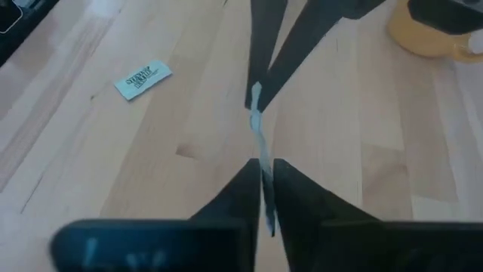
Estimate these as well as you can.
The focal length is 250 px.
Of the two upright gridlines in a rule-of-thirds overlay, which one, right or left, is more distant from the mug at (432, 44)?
Left
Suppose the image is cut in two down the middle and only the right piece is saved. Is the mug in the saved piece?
Yes
